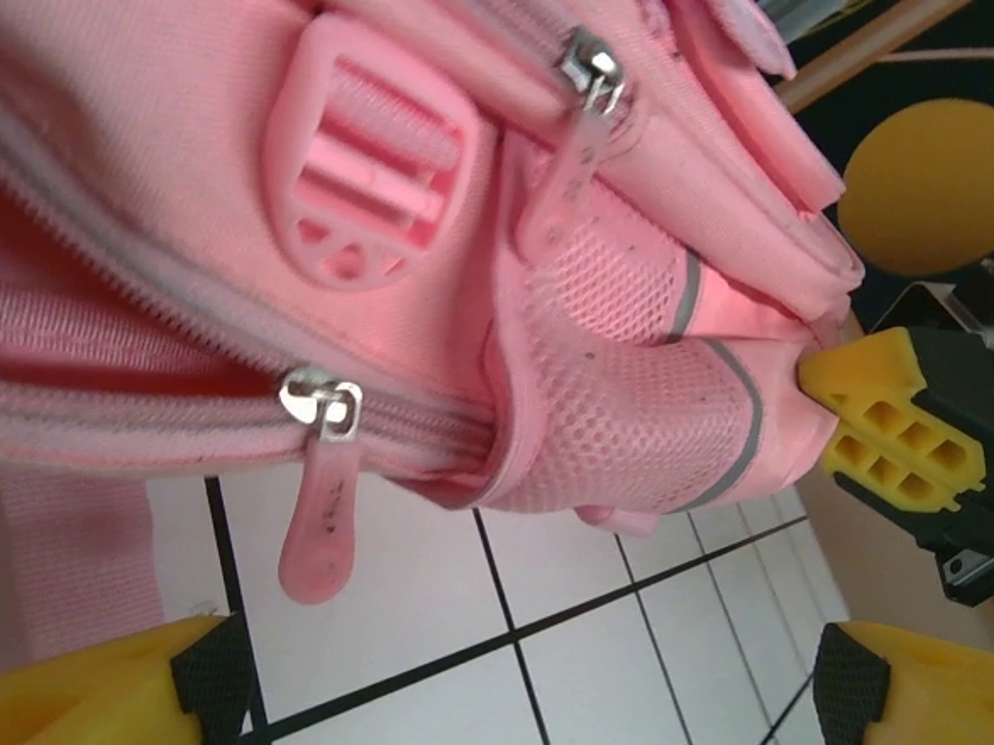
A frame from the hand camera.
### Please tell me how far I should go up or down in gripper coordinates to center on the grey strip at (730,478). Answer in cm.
2.7 cm down

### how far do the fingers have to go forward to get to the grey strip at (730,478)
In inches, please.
approximately 3.5 in

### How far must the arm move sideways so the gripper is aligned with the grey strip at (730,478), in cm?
5.6 cm right

